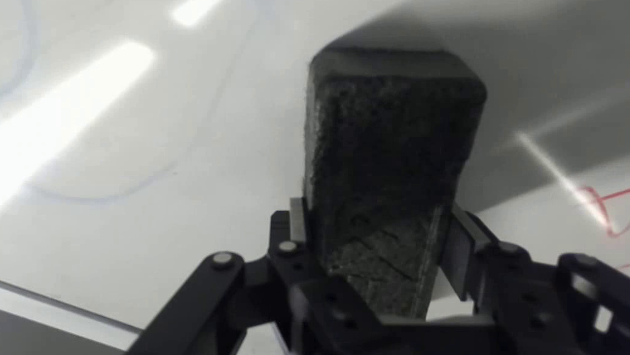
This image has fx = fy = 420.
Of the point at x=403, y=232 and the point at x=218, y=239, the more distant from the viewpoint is the point at x=218, y=239.
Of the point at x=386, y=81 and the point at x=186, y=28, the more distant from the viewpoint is the point at x=186, y=28.
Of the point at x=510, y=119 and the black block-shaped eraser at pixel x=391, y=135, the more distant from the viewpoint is the point at x=510, y=119.
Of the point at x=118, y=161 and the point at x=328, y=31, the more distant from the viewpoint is the point at x=118, y=161.
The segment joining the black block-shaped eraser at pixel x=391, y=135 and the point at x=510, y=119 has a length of 0.061m.
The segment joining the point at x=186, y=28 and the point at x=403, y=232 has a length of 0.104m.
